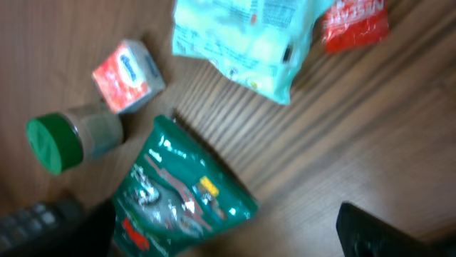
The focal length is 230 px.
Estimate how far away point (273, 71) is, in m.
0.15
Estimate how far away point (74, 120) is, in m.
0.25
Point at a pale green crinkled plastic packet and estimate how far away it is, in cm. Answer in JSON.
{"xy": [249, 35], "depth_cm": 15.2}
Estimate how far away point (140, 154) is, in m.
0.28
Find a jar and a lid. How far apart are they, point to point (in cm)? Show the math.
Jar: pixel (72, 135), depth ≈ 24.6 cm
Lid: pixel (55, 145), depth ≈ 23.4 cm
Difference in the image plane ≈ 1.4 cm
Depth difference = 24.6 − 23.4 = 1.2 cm
Total distance = √(difference in the image plane² + depth difference²) = √(1.4² + 1.2²) = 1.8 cm
